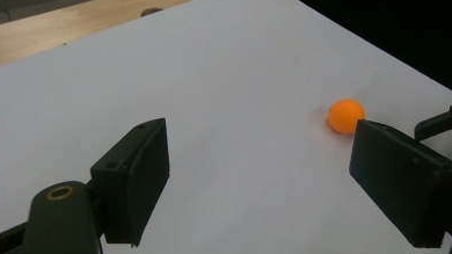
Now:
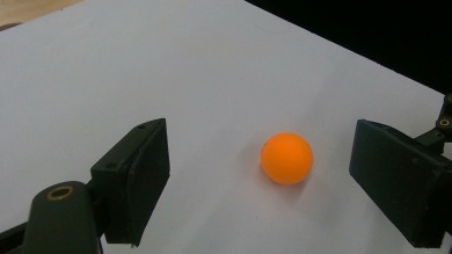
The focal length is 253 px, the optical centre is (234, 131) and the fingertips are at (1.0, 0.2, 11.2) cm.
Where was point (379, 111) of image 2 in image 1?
[413, 103]
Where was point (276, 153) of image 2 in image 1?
[340, 112]
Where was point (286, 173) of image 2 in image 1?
[346, 124]
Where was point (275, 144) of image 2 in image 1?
[339, 106]
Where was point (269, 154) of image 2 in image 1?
[335, 113]
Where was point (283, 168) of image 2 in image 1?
[344, 121]
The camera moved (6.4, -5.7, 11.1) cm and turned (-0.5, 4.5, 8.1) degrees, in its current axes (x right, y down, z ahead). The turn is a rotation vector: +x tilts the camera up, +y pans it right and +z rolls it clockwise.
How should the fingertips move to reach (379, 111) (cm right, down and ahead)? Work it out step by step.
Same point in image 1: (413, 103)
Lens distortion: small
With the camera's turn undone = (413, 103) rotated by (0.5, -4.5, -8.1) degrees = (379, 80)
Shift in y = 80 − 111 = -31 px
Pixels from centre = 80 − 131 = -51 px
Depth = (focal length × move down − pixels from centre × move ahead) ÷ shift = (253 × (-5.7) − (-51) × 11.1) ÷ (-31) = (-1442.1 − (-566.1)) ÷ (-31) = -876 ÷ (-31) = 28.3 cm
Right of the camera ≈ 16.5 cm
Down from the camera ≈ -2.2 cm
Offset = (right, down, depth) − fingertips = (16.5, -2.2, 28.3) − (1.0, 0.2, 11.2) = (15.5, -2.4, 17.1) cm
Would closing now pinch that exact spot? no
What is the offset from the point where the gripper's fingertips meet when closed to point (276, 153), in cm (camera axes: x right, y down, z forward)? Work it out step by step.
Same point in image 1: (340, 112)
Lens distortion: small
With the camera's turn undone = (340, 112) rotated by (0.5, -4.5, -8.1) degrees = (314, 97)
Shift in y = 97 − 153 = -56 px
Pixels from centre = 97 − 131 = -34 px
Depth = (focal length × move down − pixels from centre × move ahead) ÷ shift = (253 × (-5.7) − (-34) × 11.1) ÷ (-56) = (-1442.1 − (-377.4)) ÷ (-56) = -1064.7 ÷ (-56) = 19.0 cm
Right of the camera = (x − centre x) × depth ÷ focal length = (276 − 234) × 19.0 ÷ 253 = 3.2 cm
Down from the camera = (y − centre y) × depth ÷ focal length = (153 − 131) × 19.0 ÷ 253 = 1.7 cm
Offset = (right, down, depth) − fingertips = (3.2, 1.7, 19.0) − (1.0, 0.2, 11.2) = (2.2, 1.5, 7.8) cm
Would closing now pinch that exact spot? no
